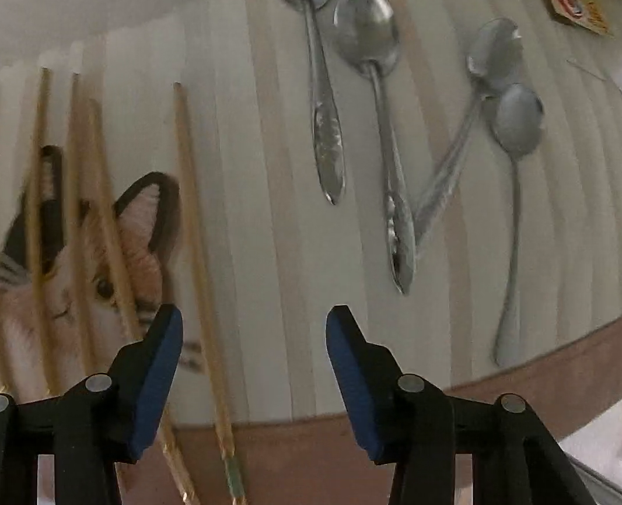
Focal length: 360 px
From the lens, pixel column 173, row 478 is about 0.132 m away.
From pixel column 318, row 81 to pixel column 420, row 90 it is 0.049 m.
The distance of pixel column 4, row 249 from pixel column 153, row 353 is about 0.108 m.
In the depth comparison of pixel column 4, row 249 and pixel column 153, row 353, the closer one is pixel column 153, row 353.
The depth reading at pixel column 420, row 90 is 0.150 m.
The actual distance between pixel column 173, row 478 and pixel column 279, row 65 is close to 0.192 m.
